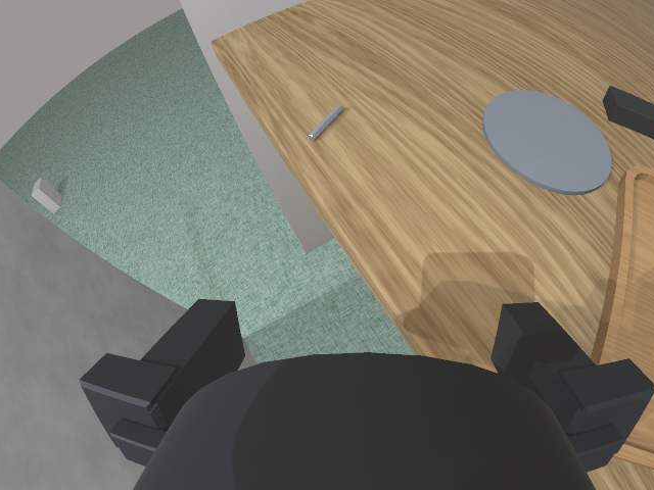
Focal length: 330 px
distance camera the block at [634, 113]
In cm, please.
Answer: 15.8
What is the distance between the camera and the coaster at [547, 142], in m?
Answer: 0.173
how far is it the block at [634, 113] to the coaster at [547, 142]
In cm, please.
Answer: 10.0
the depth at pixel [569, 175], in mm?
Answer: 159
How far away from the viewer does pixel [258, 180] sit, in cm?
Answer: 139.3
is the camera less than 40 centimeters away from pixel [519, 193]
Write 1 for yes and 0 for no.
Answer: 1
